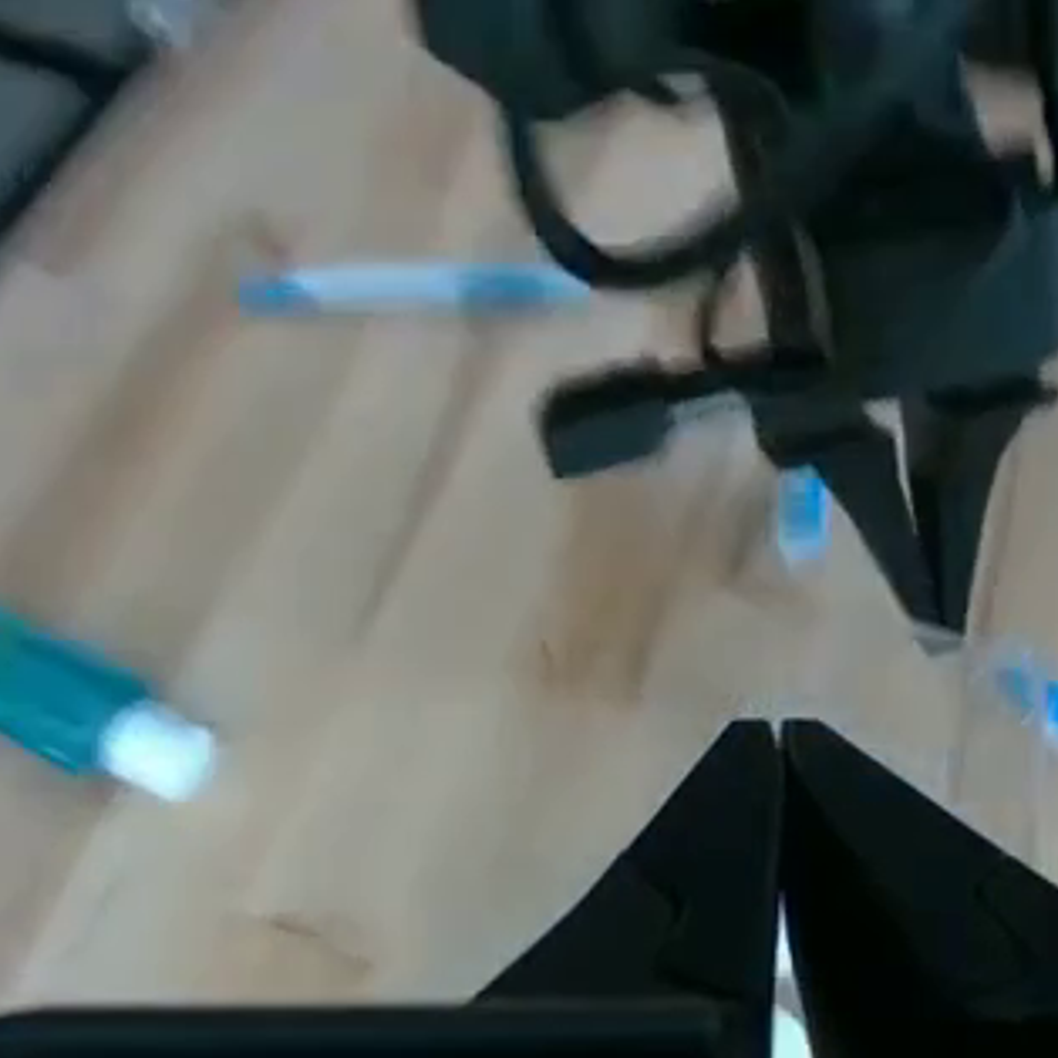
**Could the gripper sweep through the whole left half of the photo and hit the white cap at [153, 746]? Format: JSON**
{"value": "yes"}

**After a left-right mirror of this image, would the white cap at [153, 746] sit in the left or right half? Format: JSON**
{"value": "right"}

